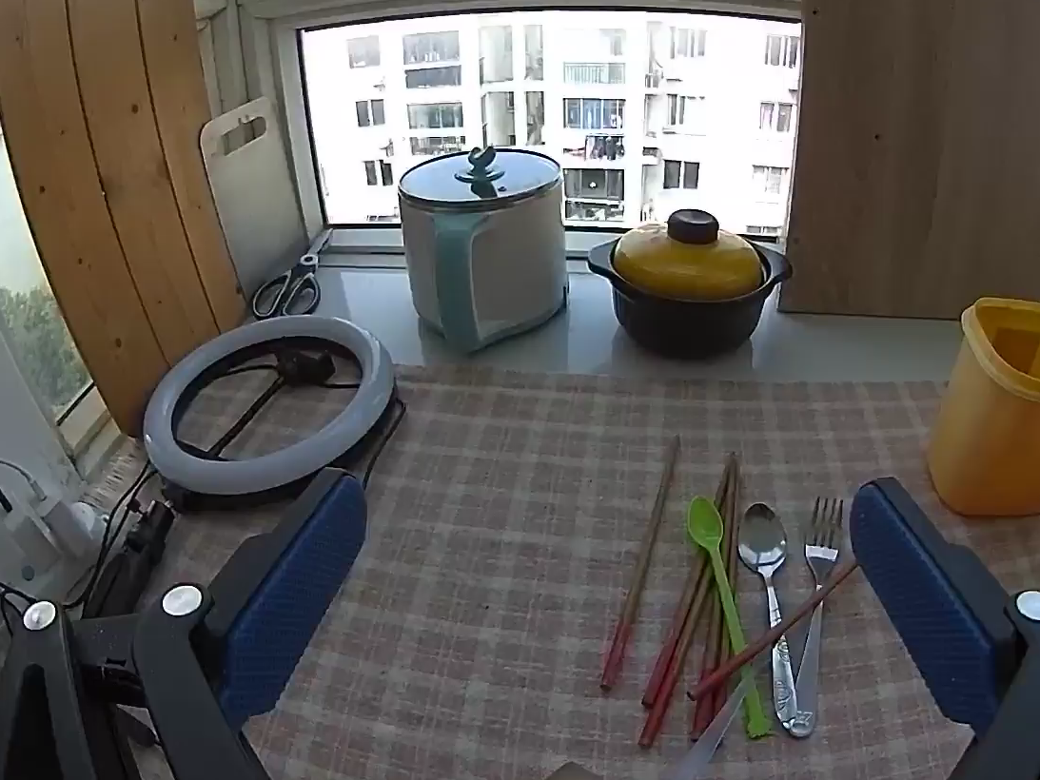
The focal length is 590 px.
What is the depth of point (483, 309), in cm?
53.6
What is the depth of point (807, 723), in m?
0.253
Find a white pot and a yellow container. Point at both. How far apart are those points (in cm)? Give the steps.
White pot: at (485, 244), depth ≈ 50.8 cm
Yellow container: at (1014, 447), depth ≈ 32.6 cm
Difference in the image plane ≈ 41.9 cm
Depth difference = 50.8 − 32.6 = 18.2 cm
Distance = √(difference in the image plane² + depth difference²) = √(41.9² + 18.2²) = 45.7 cm
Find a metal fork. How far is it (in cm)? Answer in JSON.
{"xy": [824, 536], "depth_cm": 37.4}
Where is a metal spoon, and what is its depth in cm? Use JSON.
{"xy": [760, 545], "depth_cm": 36.1}
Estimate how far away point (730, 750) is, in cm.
24.7
